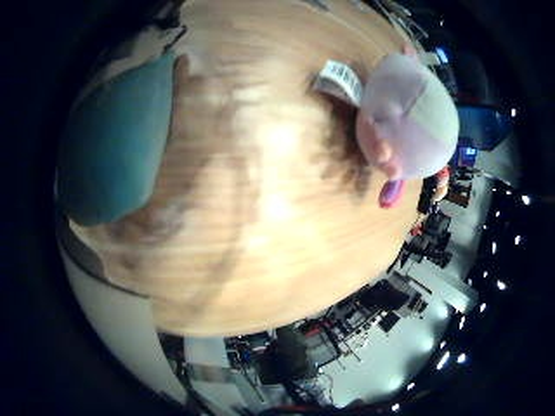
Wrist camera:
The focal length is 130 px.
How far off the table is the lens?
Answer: approximately 0.090 meters
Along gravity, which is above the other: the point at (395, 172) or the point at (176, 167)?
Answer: the point at (395, 172)
